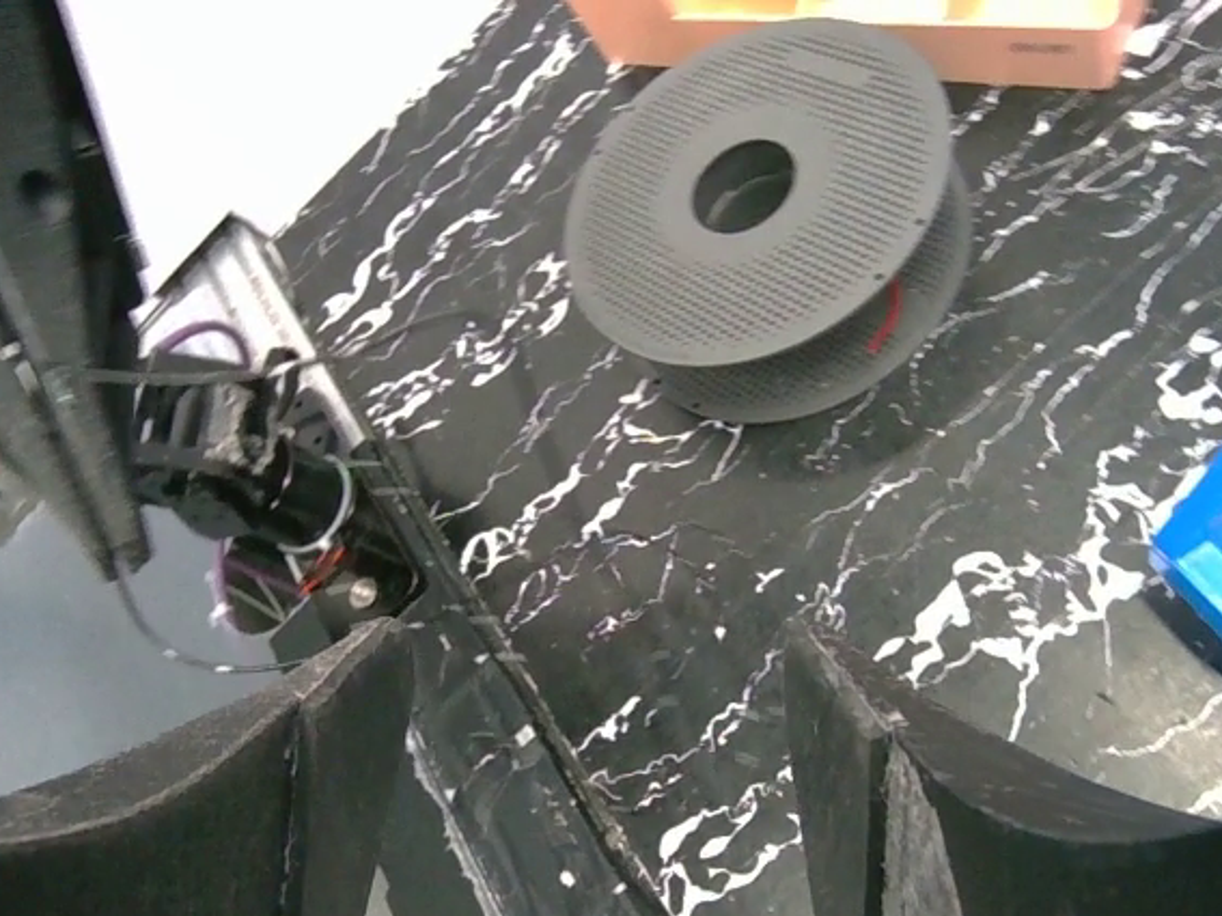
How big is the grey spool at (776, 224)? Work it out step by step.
Actual size ≈ 18.8 cm
Opposite edges: (643, 358), (932, 69)
Size in pixels = √((932 − 643)² + (358 − 69)²) = 409 px
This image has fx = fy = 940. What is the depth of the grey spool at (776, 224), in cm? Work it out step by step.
Depth = focal length × actual size ÷ size in pixels = 940 × 18.8 ÷ 409 = 43.2 cm
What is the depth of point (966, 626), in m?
0.406
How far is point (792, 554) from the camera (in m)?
0.453
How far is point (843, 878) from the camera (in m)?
0.108
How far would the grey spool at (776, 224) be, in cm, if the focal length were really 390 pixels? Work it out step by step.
Depth = focal length × actual size ÷ size in pixels = 390 × 18.8 ÷ 409 = 17.9 cm
